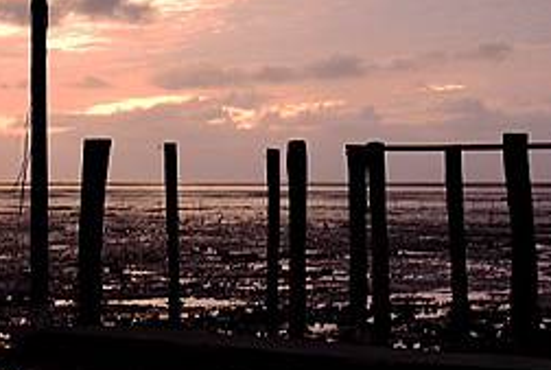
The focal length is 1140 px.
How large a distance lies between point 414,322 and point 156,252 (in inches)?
645

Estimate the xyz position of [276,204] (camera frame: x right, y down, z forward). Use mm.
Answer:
(7, 273, 16149)

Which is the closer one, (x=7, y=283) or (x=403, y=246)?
(x=7, y=283)

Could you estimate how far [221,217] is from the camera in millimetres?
62724

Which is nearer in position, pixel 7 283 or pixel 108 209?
pixel 7 283

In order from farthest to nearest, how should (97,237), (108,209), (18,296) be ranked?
(108,209)
(18,296)
(97,237)

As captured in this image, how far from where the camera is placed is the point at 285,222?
53.0 metres

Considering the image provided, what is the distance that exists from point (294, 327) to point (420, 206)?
64818mm

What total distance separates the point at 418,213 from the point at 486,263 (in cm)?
3523

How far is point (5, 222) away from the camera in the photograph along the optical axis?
178 ft

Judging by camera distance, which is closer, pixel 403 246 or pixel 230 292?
pixel 230 292

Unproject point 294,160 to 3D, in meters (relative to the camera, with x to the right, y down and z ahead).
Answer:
(0.25, -0.33, 15.98)

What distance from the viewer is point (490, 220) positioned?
56.6 metres

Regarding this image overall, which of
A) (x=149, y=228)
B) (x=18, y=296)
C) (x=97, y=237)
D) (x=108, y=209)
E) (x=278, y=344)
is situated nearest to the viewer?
(x=278, y=344)

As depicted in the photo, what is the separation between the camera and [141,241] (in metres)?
38.4

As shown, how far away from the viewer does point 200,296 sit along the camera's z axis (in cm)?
2241

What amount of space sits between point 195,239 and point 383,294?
85.9ft

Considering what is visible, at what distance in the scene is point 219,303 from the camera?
2132 cm

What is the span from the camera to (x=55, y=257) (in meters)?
32.2

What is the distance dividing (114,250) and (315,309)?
1531 centimetres

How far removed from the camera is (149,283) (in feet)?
81.0

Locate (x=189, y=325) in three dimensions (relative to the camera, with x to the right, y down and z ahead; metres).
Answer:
(-1.35, 2.18, 18.00)

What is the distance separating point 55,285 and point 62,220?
3282 centimetres
